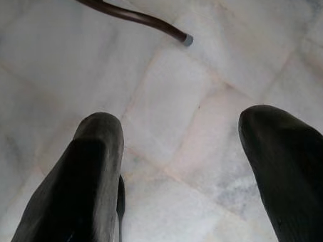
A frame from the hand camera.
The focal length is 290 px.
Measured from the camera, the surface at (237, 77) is 70 centimetres away.
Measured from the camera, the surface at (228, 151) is 68 centimetres away.
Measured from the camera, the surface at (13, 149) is 63 centimetres away.
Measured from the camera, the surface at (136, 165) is 66 centimetres away.
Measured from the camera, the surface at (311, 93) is 72 centimetres away.
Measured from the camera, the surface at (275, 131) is 8 centimetres away.
